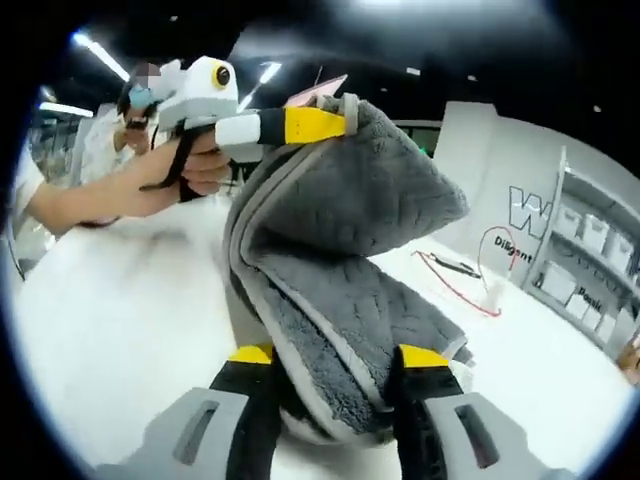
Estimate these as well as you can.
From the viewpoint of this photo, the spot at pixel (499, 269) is one hundred eighty-five centimetres away.
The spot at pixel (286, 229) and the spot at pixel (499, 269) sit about two hundred fifty-nine centimetres from each other.
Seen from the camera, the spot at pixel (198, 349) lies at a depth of ten centimetres.
